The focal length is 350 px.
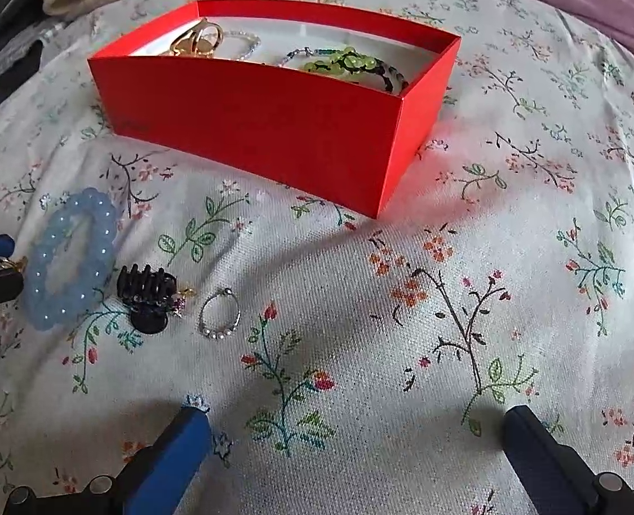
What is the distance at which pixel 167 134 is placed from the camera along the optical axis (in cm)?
17.2

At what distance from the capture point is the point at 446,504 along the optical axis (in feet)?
0.277

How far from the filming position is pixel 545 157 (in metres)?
0.176

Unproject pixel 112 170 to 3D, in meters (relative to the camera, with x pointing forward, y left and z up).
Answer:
(0.174, 0.120, 0.055)

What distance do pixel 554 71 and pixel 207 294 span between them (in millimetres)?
349

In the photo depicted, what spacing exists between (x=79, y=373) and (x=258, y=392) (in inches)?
3.15

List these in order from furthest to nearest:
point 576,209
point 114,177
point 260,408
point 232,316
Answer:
1. point 114,177
2. point 576,209
3. point 232,316
4. point 260,408

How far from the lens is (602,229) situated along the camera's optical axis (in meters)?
0.145

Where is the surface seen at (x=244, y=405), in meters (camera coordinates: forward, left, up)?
(0.109, 0.026, -0.049)

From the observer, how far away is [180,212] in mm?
154

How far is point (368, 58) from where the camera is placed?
0.139 m

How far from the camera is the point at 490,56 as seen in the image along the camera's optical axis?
243 millimetres

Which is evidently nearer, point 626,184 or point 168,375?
point 168,375

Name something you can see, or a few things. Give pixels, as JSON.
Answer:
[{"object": "thin silver beaded ring", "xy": [221, 316]}]

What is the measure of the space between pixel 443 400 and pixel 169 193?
0.151m

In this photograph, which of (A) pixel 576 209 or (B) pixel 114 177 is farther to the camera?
(B) pixel 114 177

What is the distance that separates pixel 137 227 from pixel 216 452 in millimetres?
108

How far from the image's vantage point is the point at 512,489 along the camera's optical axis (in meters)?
0.084
